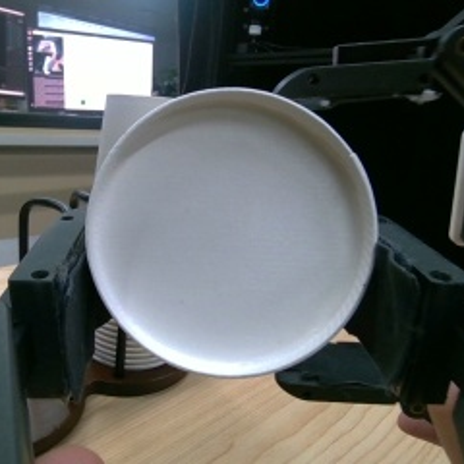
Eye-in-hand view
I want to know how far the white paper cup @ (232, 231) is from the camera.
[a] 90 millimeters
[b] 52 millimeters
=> [a] 90 millimeters
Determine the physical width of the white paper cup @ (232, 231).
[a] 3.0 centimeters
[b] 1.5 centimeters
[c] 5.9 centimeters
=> [c] 5.9 centimeters
